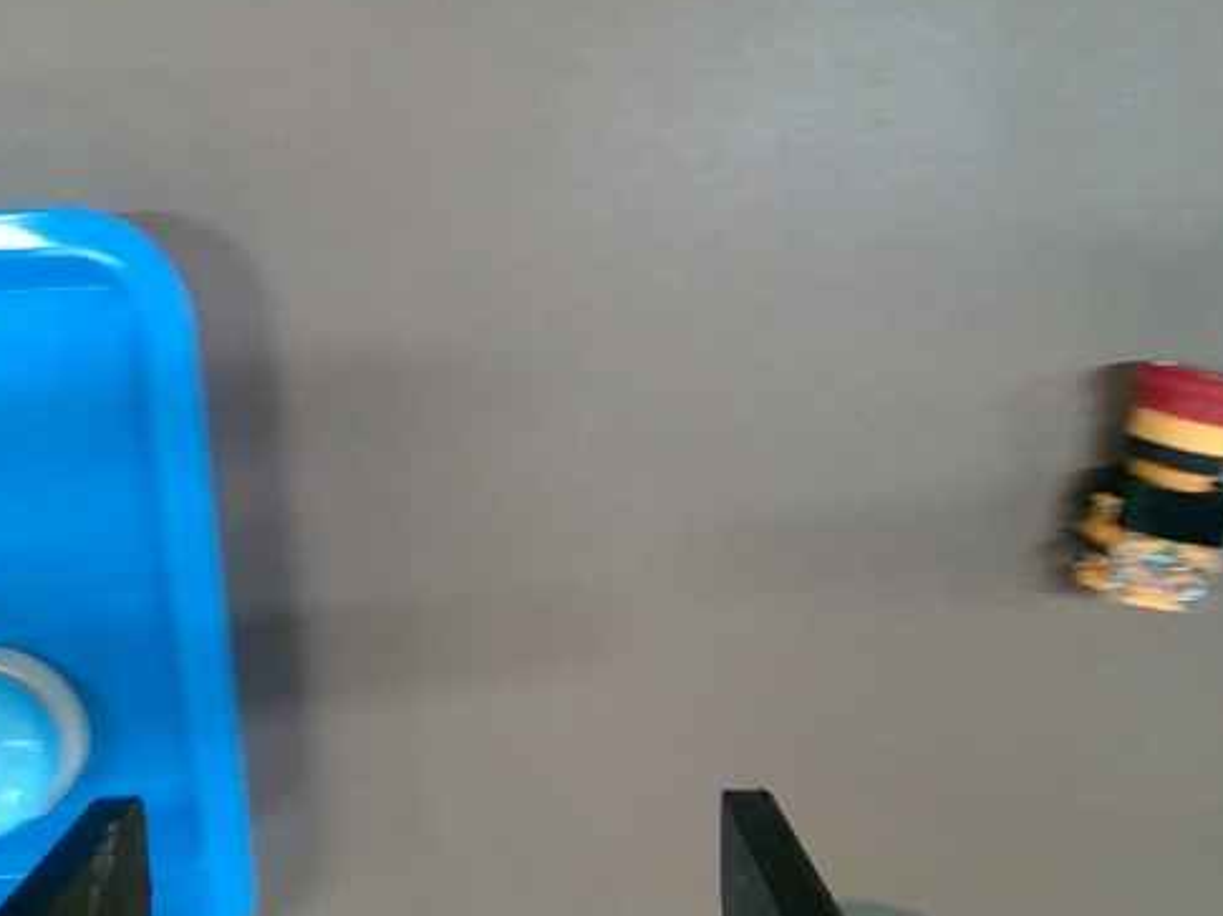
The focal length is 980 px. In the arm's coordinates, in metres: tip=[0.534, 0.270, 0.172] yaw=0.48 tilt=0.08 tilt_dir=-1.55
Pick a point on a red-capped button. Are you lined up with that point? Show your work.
Red-capped button: pixel (1171, 485)
Spot straight below the gripper: (478, 534)
Error right in the image ~ 0.220 m
Error up in the image ~ 0.021 m
Image right, in the arm's axes = (cos(yaw), sin(yaw)) = (cos(0.48), sin(0.48)) = (0.887, 0.462)
Image up, in the arm's axes = (-sin(yaw), cos(yaw)) = (-0.462, 0.887)
Move = error right * image right + error up * image up = 0.220 * (0.887, 0.462) + 0.021 * (-0.462, 0.887) = (0.185, 0.120) m
Goal = tip + move = (0.534, 0.270) + (0.185, 0.120) = (0.719, 0.390) m
Distance to move = sqrt(0.185**2 + 0.120**2) = 0.221 m
Lined up (within 0.02 m)? 0.221 >= 0.02, so no
